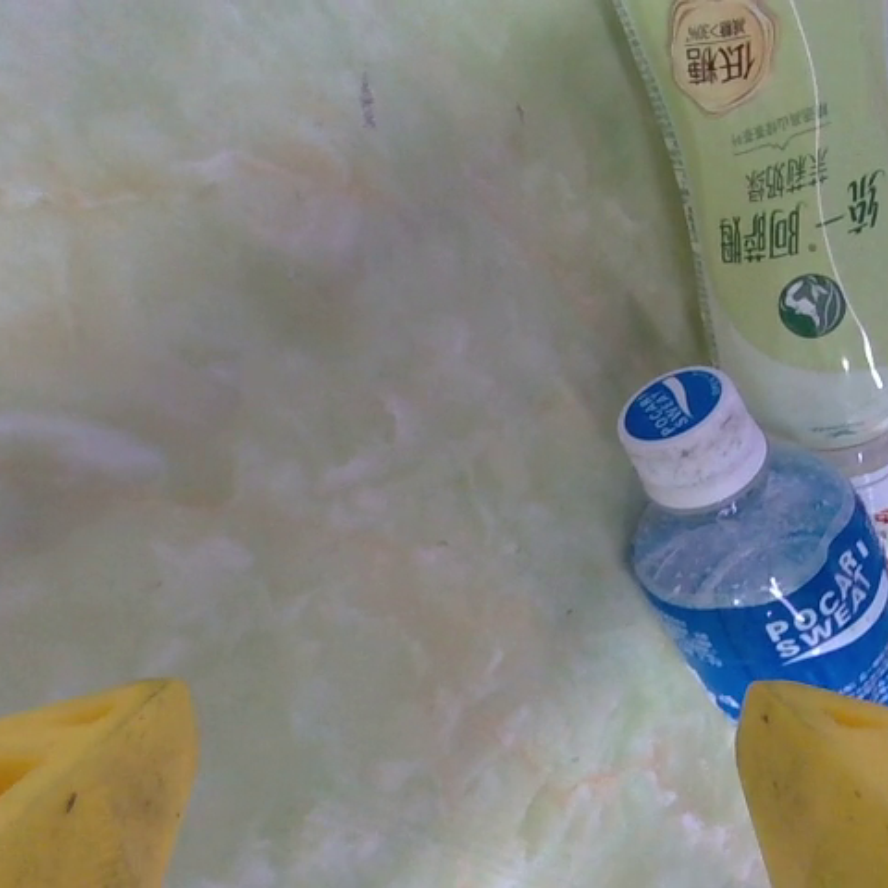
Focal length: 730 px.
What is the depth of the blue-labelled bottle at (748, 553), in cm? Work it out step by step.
Real size ≈ 5.8 cm
Opposite edges: (645, 591), (864, 512)
Size in the image = sqrt((864 - 645)^2 + (591 - 512)^2) = 233 px
Depth = focal length * real size / size in the image = 730 * 5.8 / 233 = 18.2 cm
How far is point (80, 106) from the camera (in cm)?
11.4
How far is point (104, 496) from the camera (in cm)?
11.9
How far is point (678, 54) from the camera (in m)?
0.170
